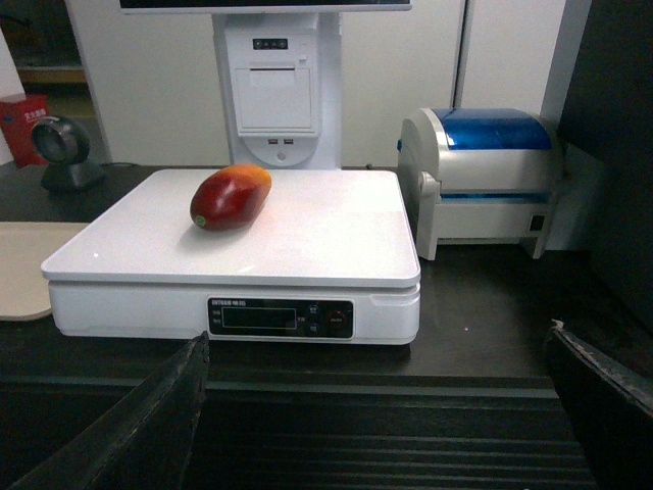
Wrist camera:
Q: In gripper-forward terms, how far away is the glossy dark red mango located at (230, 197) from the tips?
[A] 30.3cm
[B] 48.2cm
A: [A] 30.3cm
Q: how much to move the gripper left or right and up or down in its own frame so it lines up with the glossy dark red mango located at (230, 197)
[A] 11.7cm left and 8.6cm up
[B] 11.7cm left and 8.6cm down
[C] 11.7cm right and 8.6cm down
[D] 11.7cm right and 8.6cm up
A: [B] 11.7cm left and 8.6cm down
